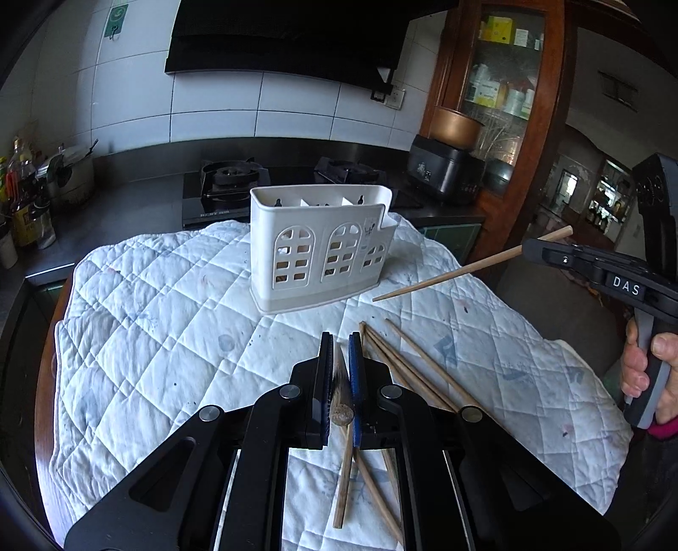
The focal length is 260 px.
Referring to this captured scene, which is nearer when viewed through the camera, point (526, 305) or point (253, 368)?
point (253, 368)

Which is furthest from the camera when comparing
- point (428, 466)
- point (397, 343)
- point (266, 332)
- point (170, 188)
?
point (170, 188)

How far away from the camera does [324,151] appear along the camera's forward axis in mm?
1022

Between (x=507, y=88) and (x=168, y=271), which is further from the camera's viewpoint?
(x=507, y=88)

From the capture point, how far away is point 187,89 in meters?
0.610

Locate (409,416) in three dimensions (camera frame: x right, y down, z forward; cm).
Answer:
(1.8, 3.8, 6.1)

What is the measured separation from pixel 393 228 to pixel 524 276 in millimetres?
2939

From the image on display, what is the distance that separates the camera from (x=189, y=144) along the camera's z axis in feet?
2.378

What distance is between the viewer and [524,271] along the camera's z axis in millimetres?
2592

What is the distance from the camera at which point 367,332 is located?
320 mm

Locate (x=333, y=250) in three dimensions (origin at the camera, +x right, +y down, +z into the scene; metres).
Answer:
(-0.009, -0.028, 0.305)

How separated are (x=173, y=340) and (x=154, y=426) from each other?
0.108 meters

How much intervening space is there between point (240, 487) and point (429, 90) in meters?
1.525

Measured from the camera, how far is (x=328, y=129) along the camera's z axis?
989 mm

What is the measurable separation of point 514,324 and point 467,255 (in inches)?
30.53

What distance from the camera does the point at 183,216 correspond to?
1.684 feet

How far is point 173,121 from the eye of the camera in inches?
25.87

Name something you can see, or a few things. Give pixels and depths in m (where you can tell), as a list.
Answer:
- dark chopstick [342,399]
- white utensil holder [318,250]: 0.294 m
- quilted cloth [170,331]: 0.258 m
